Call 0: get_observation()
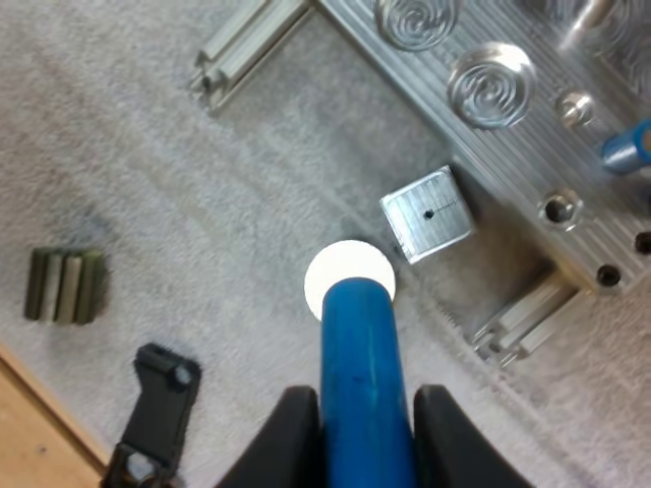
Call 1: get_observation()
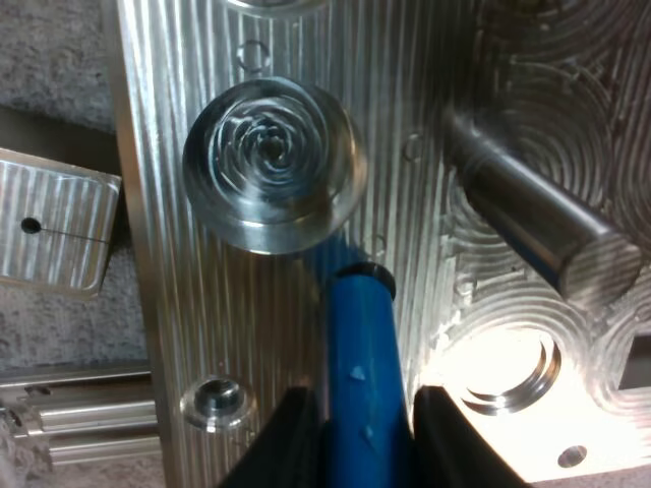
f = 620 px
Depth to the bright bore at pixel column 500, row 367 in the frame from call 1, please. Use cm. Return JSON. {"estimate_cm": 17.9}
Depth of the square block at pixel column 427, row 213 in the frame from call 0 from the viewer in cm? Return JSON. {"estimate_cm": 33.1}
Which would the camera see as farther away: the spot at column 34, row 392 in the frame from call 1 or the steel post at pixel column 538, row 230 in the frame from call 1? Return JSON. {"estimate": "spot at column 34, row 392 in the frame from call 1"}
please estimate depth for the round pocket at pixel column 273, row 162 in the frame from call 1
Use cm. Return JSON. {"estimate_cm": 14.3}
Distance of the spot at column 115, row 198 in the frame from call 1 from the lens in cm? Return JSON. {"estimate_cm": 16.3}
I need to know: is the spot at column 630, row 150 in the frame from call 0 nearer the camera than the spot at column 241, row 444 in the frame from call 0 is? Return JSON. {"estimate": true}
